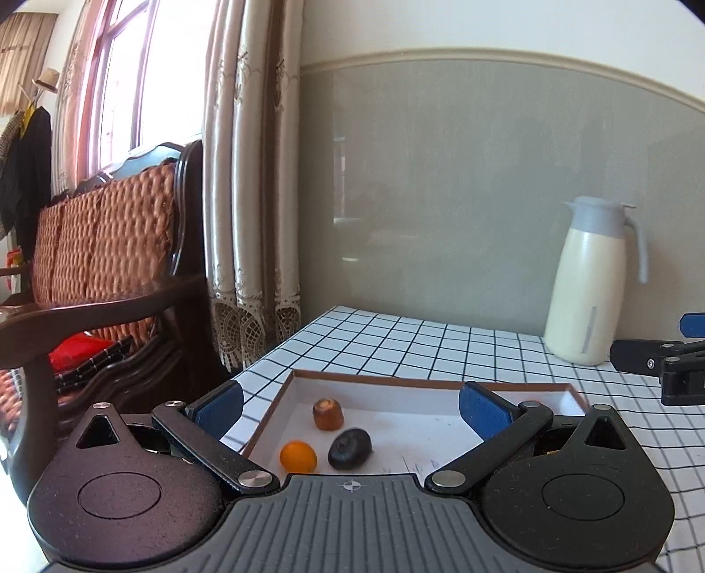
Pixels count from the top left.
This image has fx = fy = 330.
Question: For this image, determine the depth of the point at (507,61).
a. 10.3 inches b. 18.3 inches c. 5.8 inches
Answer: b

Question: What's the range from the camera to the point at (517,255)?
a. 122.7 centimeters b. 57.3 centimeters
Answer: b

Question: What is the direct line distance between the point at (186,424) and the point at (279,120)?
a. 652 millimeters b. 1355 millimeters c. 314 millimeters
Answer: a

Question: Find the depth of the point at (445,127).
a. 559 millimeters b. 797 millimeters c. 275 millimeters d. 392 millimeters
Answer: a

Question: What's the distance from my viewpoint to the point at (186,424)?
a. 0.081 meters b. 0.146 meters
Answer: a

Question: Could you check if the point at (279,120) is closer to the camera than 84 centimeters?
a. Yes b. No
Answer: a

